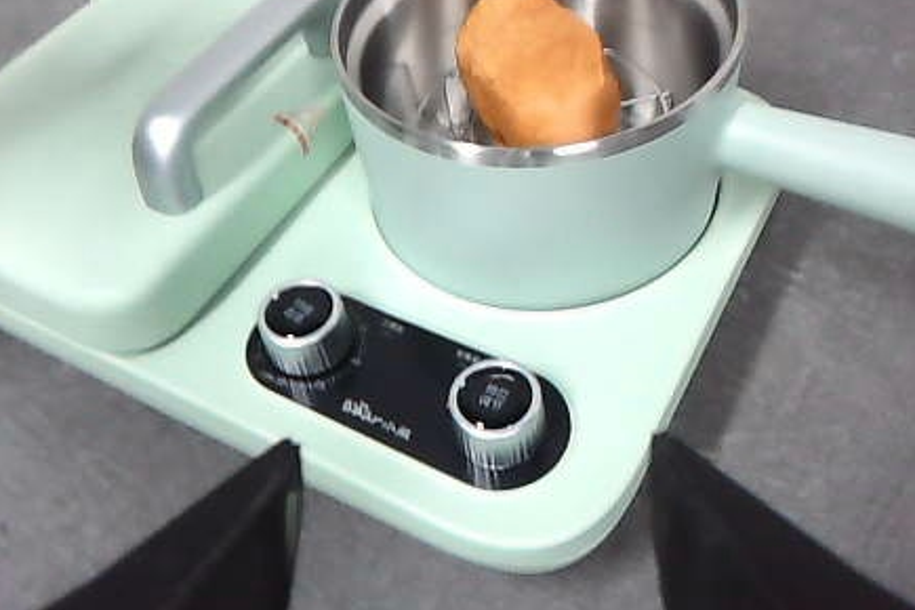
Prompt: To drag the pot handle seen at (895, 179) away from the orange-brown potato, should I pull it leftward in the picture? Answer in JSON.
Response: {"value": "no"}

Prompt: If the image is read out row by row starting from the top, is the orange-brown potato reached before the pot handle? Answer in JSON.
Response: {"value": "yes"}

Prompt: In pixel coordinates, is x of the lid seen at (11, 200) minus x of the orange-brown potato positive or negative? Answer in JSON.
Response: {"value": "negative"}

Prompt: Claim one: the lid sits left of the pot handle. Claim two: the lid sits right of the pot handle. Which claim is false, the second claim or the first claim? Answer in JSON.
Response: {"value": "the second claim"}

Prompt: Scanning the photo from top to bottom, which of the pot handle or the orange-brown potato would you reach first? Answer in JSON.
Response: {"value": "the orange-brown potato"}

